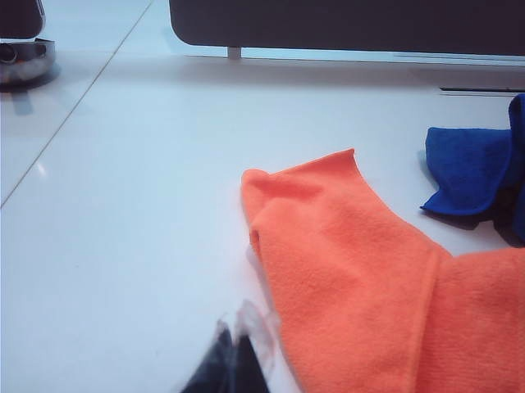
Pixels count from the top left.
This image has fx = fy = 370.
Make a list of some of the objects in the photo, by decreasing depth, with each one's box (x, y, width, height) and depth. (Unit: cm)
black monitor: [170, 0, 355, 56], 65.3 cm
round metal object: [0, 38, 56, 48], 48.0 cm
blue towel: [422, 94, 103, 148], 32.9 cm
orange towel: [242, 151, 283, 242], 22.1 cm

